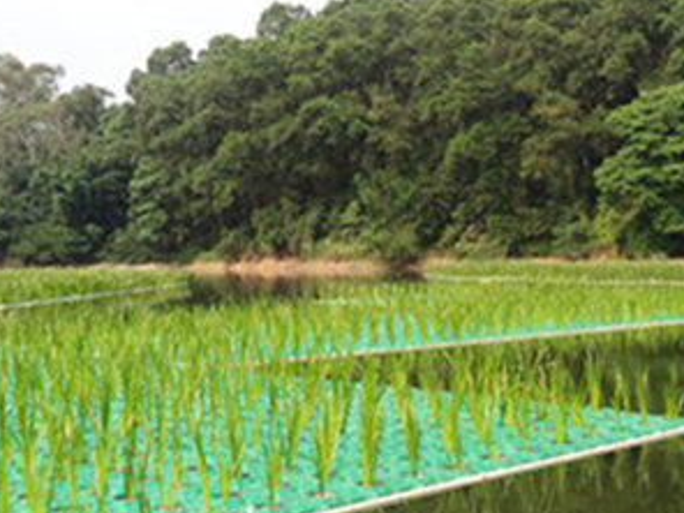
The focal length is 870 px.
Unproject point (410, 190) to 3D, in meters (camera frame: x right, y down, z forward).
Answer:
(2.83, -2.69, 35.69)

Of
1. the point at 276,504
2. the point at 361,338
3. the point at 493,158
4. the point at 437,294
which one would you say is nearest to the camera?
the point at 276,504

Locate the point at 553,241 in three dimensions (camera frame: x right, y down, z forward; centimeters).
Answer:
(754, -53, 3059)

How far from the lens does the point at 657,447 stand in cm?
501

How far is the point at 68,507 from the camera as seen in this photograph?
13.3 ft

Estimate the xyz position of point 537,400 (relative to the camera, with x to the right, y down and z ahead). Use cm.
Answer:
(130, 96, 567)

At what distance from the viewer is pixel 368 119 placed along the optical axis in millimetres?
38396

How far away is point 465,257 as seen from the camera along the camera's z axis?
32.6 meters

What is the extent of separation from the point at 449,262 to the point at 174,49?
95.7 ft

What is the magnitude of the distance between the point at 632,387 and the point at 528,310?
3.89 meters

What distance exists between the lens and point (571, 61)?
3022 cm

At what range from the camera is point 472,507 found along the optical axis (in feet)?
13.4

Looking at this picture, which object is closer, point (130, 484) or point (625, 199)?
point (130, 484)

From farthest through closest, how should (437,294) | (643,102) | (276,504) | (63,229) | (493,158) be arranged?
1. (63,229)
2. (493,158)
3. (643,102)
4. (437,294)
5. (276,504)

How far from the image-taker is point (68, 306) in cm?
1683

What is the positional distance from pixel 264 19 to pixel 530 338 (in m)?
43.5

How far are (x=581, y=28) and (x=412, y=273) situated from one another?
10563mm

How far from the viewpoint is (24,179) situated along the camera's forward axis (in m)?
49.0

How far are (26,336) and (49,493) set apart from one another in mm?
4470

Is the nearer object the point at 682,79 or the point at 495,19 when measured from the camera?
the point at 682,79

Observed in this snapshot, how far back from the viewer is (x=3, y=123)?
168ft

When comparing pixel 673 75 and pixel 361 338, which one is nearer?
pixel 361 338

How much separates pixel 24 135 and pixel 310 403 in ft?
169
